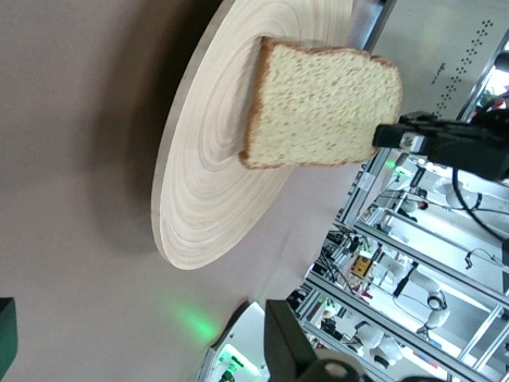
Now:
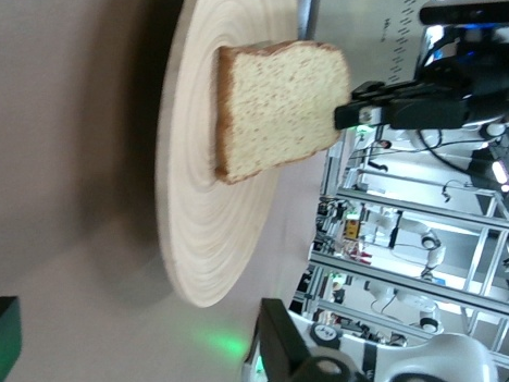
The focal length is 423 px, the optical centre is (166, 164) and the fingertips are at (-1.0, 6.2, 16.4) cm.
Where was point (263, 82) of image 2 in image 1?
[302, 78]
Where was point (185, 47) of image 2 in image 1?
[217, 31]
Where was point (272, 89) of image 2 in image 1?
[310, 88]
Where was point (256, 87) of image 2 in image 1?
[292, 82]
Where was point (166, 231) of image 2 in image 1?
[158, 184]
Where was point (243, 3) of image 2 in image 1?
[294, 9]
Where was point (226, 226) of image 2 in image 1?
[222, 209]
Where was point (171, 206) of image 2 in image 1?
[169, 165]
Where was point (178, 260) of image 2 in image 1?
[163, 215]
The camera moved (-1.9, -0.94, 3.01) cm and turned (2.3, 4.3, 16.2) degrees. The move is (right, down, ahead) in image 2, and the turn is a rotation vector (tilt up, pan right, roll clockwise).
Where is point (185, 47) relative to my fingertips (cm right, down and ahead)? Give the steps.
In image 1: (217, 31)
Lens distortion: small
Corrected for the turn = (217, 31) rotated by (-2.3, -4.3, -16.2) degrees = (149, 45)
Shift in x = 149 - 185 = -36 px
Pixels from centre = 149 - 166 = -17 px
Depth = (focal length × move right - pixels from centre × move ahead) / shift = (423 × (-1.9) - (-17) × 3.01) / (-36) = (-803.7 - (-51.17)) / (-36) = -752.53 / (-36) = 20.9 cm
Right of the camera = (x - centre x) × depth / focal length = (185 - 166) × 20.9 / 423 = 0.9 cm
Down from the camera = (y - centre y) × depth / focal length = (47 - 164) × 20.9 / 423 = -5.8 cm
Offset = (right, down, depth) - fingertips = (0.9, -5.8, 20.9) - (-1.0, 6.2, 16.4) = (1.9, -12.0, 4.5) cm
Between the fingers? no
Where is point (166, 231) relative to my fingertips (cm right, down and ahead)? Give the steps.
In image 1: (158, 184)
Lens distortion: small
Corrected for the turn = (158, 184) rotated by (-2.3, -4.3, -16.2) degrees = (135, 207)
Shift in x = 135 - 166 = -31 px
Pixels from centre = 135 - 166 = -31 px
Depth = (focal length × move right - pixels from centre × move ahead) / shift = (423 × (-1.9) - (-31) × 3.01) / (-31) = (-803.7 - (-93.31)) / (-31) = -710.39 / (-31) = 22.9 cm
Right of the camera = (x - centre x) × depth / focal length = (166 - 166) × 22.9 / 423 = 0.0 cm
Down from the camera = (y - centre y) × depth / focal length = (231 - 164) × 22.9 / 423 = 3.6 cm
Offset = (right, down, depth) - fingertips = (0.0, 3.6, 22.9) - (-1.0, 6.2, 16.4) = (1.0, -2.6, 6.5) cm
Between the fingers? no
